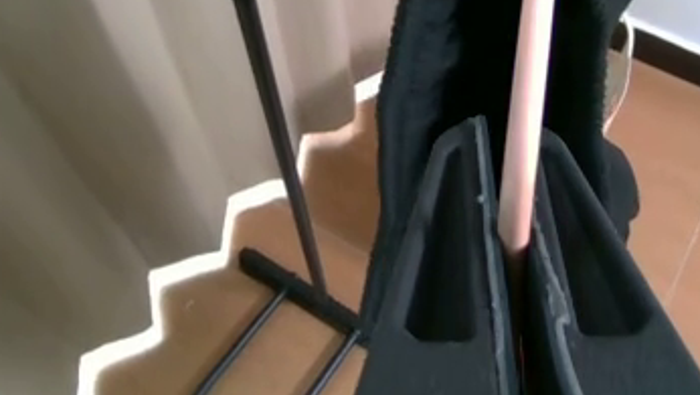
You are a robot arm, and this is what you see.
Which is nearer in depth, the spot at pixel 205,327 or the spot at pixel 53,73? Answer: the spot at pixel 53,73
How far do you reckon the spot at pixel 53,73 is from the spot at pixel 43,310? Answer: 14.0 inches
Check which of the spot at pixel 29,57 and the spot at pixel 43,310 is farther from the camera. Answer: the spot at pixel 43,310
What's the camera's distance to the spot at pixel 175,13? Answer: 34.7 inches
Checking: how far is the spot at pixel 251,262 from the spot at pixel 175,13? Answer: 22.9 inches
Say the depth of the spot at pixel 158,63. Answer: 36.0 inches
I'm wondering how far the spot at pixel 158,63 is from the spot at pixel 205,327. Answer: 22.2 inches
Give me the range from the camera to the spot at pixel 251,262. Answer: 52.5 inches
